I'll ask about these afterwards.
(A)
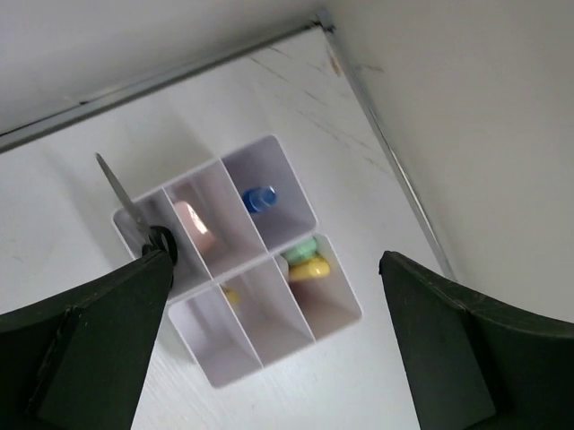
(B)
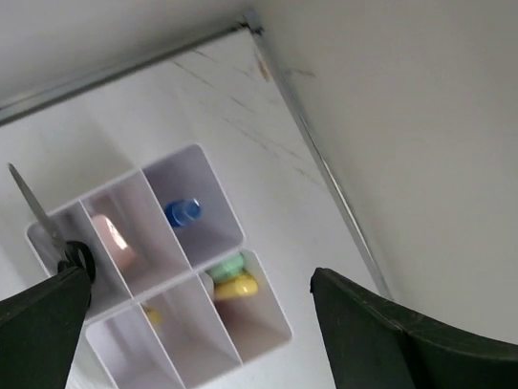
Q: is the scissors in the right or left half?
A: Left.
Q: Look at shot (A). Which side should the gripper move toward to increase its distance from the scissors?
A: Right.
